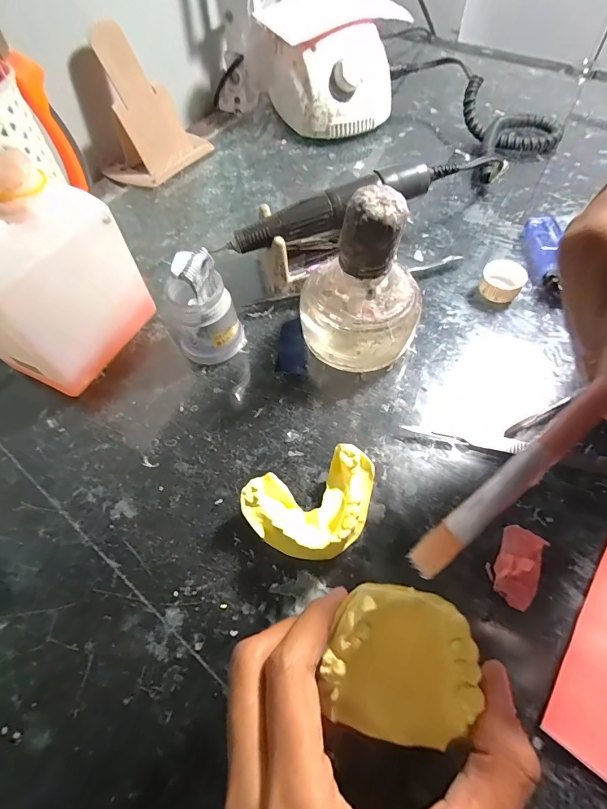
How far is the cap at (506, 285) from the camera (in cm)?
28.3
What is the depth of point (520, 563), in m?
0.178
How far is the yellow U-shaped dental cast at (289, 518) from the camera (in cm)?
20.0
